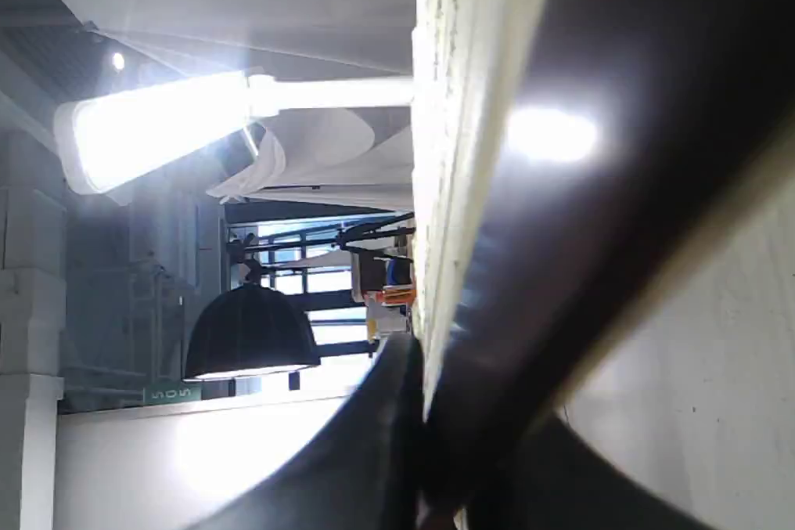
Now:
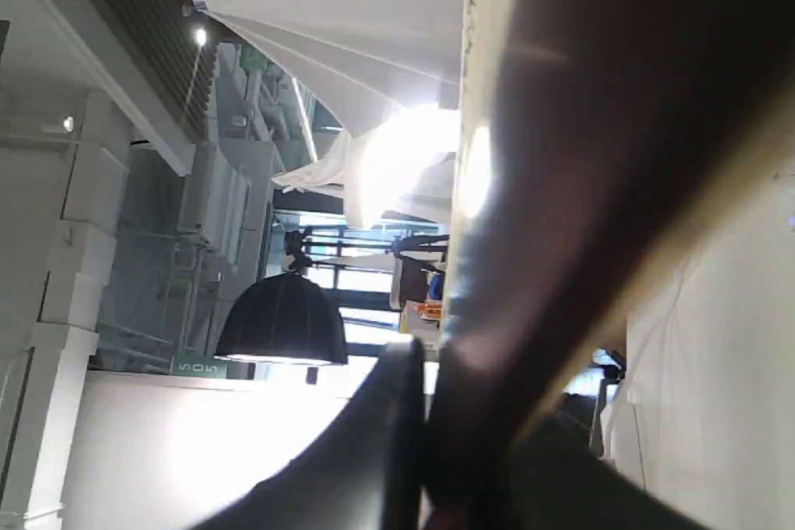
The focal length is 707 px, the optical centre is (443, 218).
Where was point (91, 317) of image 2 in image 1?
[52, 362]
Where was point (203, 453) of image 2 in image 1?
[191, 478]
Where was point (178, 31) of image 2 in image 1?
[91, 58]
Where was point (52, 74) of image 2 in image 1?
out of view
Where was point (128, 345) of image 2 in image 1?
[99, 384]
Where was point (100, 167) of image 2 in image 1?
[35, 209]
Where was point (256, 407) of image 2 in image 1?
[237, 423]
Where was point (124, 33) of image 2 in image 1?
[35, 68]
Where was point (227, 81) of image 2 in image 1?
hidden
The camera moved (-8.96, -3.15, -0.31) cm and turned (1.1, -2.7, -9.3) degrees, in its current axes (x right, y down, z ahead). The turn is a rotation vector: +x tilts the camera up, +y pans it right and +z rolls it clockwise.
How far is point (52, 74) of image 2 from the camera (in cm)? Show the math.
Same point in image 1: out of view, so can't triangulate
Depth by eye ~ 411.6 cm
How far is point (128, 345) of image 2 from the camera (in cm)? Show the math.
Same point in image 1: (99, 384)
Lens distortion: small
With the camera's turn undone = (99, 384) rotated by (-1.1, 2.7, 9.3) degrees = (115, 340)
Disparity in x = 115 - 128 = -13 px
Pixels from centre = 115 - 443 = -328 px
Depth = (focal length * move right - pixels from centre * move ahead) / disparity = (707 * (-8.96) - (-328) * (-0.31)) / (-13) = (-6334.72 - 101.68) / (-13) = -6436.4 / (-13) = 495.1 cm
